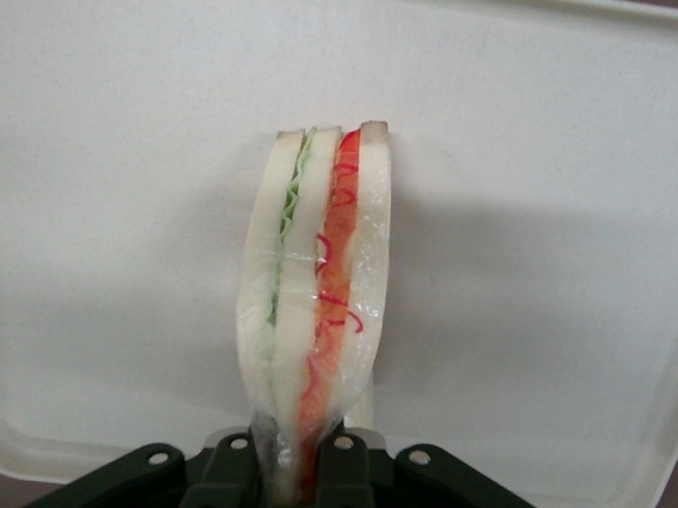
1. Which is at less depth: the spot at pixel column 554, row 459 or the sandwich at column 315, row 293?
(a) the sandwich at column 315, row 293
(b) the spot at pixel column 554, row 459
(a)
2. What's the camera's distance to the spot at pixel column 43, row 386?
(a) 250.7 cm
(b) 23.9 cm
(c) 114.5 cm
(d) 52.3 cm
(b)
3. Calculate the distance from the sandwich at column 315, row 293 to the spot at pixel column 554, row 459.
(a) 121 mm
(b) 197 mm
(b)
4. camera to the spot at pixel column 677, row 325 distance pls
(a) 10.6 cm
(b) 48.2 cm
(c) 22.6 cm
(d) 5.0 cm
(c)
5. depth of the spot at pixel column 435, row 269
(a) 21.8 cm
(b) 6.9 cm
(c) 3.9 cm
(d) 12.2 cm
(a)
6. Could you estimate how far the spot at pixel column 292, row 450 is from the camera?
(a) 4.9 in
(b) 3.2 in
(a)
